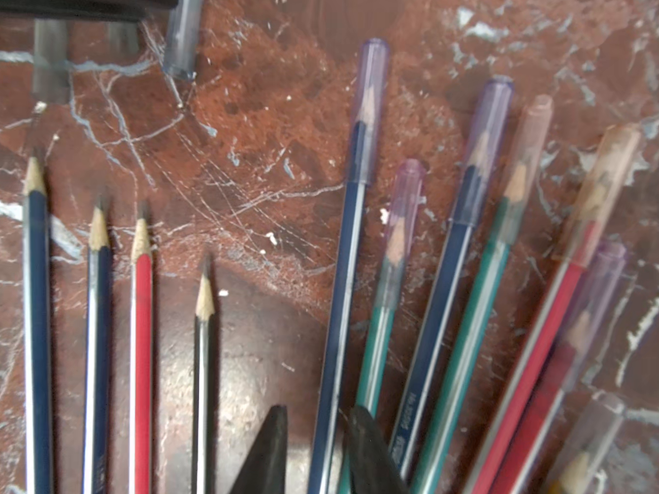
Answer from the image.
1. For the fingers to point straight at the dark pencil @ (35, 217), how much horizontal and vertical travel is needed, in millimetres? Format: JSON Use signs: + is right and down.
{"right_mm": -103, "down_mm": -38}
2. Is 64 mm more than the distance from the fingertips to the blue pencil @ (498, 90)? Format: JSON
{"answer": false}
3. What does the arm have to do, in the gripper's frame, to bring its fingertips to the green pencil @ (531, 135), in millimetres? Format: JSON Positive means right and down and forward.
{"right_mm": 70, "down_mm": -65, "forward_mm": 50}
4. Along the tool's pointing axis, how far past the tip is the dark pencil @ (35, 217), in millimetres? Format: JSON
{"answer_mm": 46}
